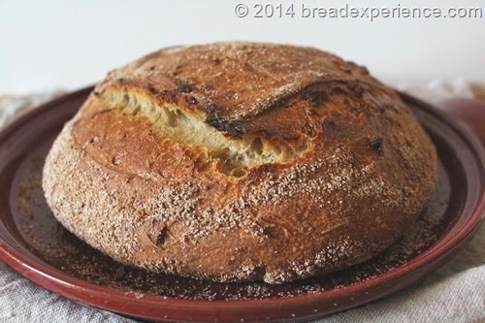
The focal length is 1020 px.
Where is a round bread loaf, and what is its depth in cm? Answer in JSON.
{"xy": [241, 165], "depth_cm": 61.2}
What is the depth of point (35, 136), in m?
0.761
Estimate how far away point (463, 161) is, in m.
0.720
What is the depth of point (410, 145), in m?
0.654
